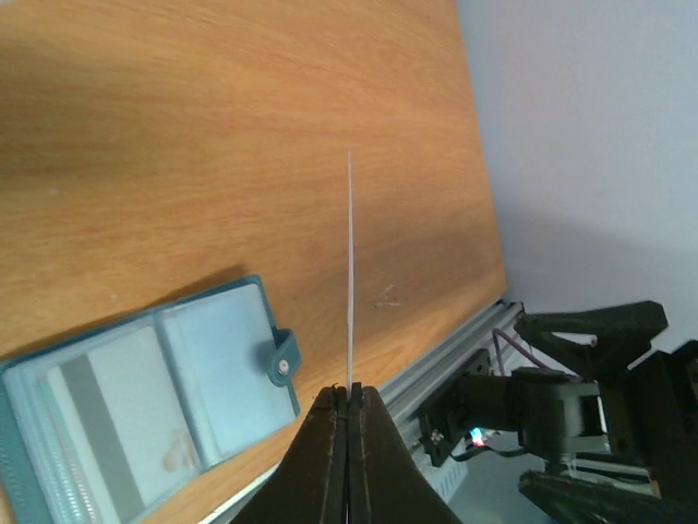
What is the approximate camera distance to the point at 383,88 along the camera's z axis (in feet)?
1.572

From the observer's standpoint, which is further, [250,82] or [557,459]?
[557,459]

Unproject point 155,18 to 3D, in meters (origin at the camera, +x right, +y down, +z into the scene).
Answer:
(-0.121, -0.153, 0.268)

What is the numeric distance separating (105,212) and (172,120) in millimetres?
77

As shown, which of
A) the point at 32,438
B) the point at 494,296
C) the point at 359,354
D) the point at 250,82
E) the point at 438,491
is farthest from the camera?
the point at 494,296

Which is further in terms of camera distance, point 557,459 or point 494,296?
point 494,296

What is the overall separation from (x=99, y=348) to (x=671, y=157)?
72.5cm

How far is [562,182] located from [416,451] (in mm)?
489

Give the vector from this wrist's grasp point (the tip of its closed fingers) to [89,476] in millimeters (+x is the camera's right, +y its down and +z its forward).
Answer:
(-120, 68, 102)

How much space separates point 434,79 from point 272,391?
497 millimetres

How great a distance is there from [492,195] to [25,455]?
0.705m

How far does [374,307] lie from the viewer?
415 millimetres

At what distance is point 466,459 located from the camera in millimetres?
494

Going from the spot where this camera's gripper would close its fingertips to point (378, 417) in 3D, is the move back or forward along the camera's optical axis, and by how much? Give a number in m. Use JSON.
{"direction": "back", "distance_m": 0.019}

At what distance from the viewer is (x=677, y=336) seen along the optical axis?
62.8cm

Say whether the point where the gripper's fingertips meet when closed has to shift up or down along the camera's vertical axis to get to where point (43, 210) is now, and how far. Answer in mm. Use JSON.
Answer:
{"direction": "up", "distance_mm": 58}

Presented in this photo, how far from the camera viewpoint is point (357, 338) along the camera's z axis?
15.34 inches

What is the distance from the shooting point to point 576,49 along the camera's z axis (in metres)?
0.642

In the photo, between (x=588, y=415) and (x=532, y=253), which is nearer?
(x=588, y=415)

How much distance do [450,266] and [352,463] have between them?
20.23 inches

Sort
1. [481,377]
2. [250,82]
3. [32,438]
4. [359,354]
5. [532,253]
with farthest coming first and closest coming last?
1. [532,253]
2. [481,377]
3. [359,354]
4. [250,82]
5. [32,438]

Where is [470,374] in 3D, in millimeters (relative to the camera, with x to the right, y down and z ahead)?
(153, 142, 521)

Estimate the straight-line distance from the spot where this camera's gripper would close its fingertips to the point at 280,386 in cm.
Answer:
19.0

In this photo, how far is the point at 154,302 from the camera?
24.6 cm

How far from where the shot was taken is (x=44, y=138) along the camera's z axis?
0.212m

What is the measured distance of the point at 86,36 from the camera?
234mm

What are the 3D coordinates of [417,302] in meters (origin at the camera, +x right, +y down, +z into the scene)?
(0.081, 0.050, 0.482)
